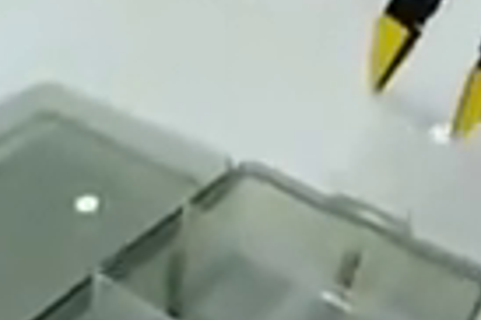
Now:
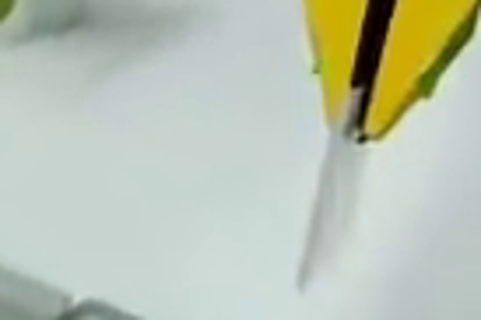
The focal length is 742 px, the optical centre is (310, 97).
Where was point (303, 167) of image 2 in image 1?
[438, 66]
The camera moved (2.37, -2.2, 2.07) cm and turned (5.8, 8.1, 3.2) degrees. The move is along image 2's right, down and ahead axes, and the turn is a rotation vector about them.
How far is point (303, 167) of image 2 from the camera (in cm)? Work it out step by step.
In image 1: (438, 66)
Lens distortion: small
With the camera's turn undone = (438, 66) rotated by (-5.8, -8.1, -3.2) degrees = (332, 137)
Disparity in y = 137 − 167 = -30 px
Pixels from centre = 137 − 97 = 40 px
Depth = (focal length × move down − pixels from centre × move ahead) / disparity = (742 × (-2.2) − 40 × 2.07) / (-30) = (-1632.4 − 82.8) / (-30) = -1715.2 / (-30) = 57.2 cm
